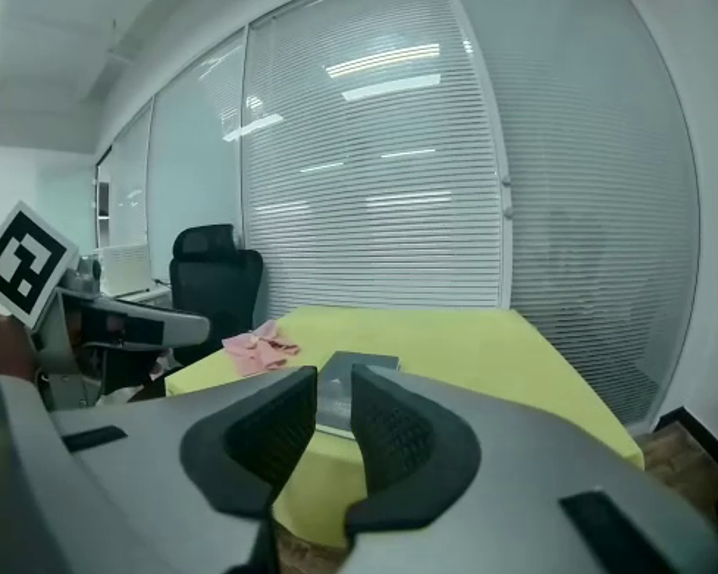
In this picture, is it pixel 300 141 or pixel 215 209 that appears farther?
pixel 215 209

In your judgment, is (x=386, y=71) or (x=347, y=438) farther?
(x=386, y=71)

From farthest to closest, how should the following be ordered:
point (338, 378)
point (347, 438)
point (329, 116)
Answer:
point (329, 116)
point (338, 378)
point (347, 438)

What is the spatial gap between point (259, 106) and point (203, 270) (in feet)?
2.719

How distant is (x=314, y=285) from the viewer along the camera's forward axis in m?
0.885

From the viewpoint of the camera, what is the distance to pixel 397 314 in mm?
743

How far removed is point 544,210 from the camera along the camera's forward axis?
1.989 ft

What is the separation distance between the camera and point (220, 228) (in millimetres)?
840

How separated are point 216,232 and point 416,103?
962 mm

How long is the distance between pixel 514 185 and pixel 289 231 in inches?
33.70

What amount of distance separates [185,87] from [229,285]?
145.5 cm

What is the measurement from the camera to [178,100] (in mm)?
900

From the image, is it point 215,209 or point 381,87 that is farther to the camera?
point 215,209

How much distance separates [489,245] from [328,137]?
0.713 meters

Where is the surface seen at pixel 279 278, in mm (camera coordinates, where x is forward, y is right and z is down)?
(927, -344, -34)

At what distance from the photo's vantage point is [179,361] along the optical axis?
0.882m

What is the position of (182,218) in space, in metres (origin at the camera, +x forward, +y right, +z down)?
(1.042, -1.047, -0.384)

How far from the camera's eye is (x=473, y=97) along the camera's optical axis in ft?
1.843

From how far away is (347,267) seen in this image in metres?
0.829

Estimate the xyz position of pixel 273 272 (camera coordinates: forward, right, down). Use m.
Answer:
(0.930, -0.374, -0.059)

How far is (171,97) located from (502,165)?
209.2 centimetres

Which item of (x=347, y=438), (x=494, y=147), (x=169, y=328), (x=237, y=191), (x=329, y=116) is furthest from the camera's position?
(x=237, y=191)

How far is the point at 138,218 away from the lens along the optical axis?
1206mm
